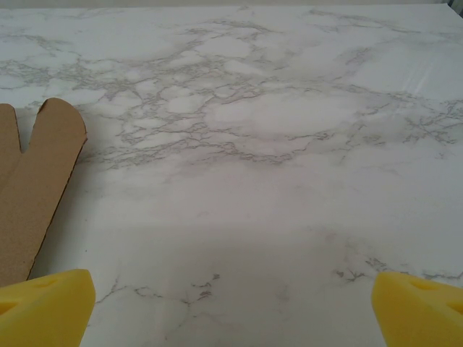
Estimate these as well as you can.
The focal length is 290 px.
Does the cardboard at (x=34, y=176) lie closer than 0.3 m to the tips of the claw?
Yes

